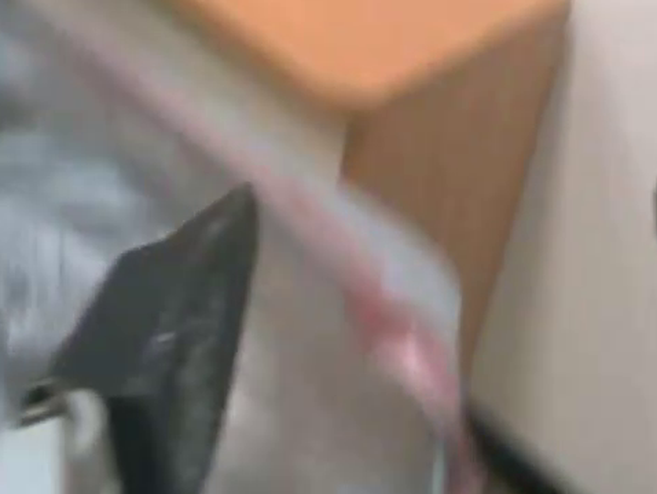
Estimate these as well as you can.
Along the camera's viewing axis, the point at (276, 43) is 37.8 centimeters out.
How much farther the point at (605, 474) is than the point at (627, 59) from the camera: 13.9 centimeters.
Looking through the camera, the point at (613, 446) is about 69.2 centimeters away.
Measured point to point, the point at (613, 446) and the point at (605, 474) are 3.2 centimeters apart.
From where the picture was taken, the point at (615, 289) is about 64.1 centimeters away.
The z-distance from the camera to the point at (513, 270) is 70.8 centimeters.
